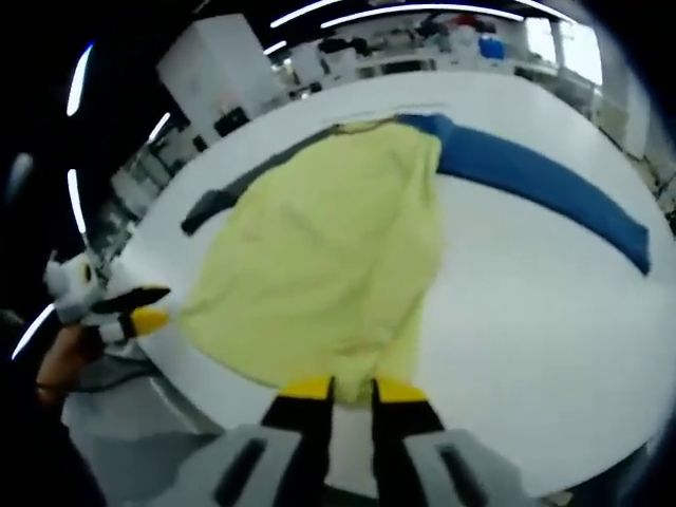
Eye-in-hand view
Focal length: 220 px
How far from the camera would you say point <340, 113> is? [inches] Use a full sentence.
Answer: The distance from the camera to point <340, 113> is 17.8 in.
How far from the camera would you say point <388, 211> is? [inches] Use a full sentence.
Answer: The distance from the camera to point <388, 211> is 7.8 in.
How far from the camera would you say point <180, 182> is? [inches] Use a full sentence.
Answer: The distance from the camera to point <180, 182> is 35.2 in.
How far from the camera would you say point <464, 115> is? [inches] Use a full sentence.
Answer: The distance from the camera to point <464, 115> is 11.0 in.
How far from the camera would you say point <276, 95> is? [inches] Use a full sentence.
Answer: The distance from the camera to point <276, 95> is 74.2 in.
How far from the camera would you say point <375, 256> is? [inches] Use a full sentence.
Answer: The distance from the camera to point <375, 256> is 7.0 in.
